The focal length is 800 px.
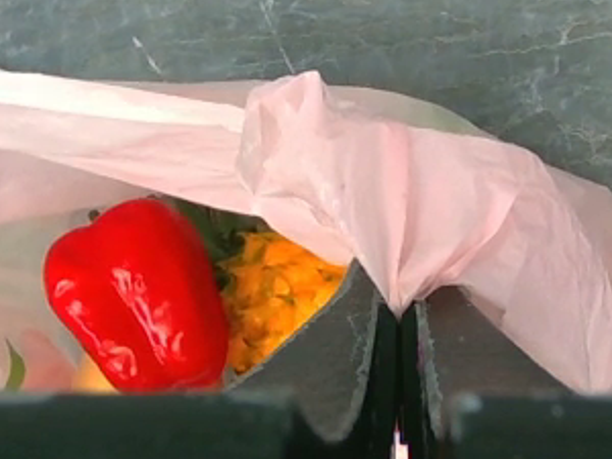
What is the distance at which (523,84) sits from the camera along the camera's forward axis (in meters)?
0.456

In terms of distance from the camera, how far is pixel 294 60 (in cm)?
51.1

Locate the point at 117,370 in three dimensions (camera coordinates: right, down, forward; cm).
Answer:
(-7.8, 5.8, 35.8)

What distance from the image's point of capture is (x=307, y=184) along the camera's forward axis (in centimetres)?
13.6

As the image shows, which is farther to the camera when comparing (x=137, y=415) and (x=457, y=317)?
(x=457, y=317)

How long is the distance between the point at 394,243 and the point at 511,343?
0.116 feet

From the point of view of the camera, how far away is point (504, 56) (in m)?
0.462

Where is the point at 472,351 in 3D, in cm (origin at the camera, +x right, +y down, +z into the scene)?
(1.9, 1.4, 9.0)

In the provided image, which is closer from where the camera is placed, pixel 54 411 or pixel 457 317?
pixel 54 411

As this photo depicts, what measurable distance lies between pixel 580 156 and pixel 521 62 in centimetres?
6.7

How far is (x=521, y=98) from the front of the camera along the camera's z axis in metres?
0.455

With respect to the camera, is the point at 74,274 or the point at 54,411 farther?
the point at 74,274

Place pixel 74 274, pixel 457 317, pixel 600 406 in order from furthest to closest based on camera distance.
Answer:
pixel 74 274 > pixel 457 317 > pixel 600 406

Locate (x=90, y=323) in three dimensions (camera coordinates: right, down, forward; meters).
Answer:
(-0.089, 0.038, 0.357)

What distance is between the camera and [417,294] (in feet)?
0.370

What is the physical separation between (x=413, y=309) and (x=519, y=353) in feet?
0.072

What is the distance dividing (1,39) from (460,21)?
33.6 cm

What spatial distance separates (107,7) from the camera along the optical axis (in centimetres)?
56.8

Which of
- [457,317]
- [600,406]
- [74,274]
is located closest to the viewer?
[600,406]

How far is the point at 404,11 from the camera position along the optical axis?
0.489 metres

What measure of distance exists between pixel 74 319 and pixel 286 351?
0.283 metres

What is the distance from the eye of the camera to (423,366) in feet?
0.293

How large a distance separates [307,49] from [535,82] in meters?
0.148
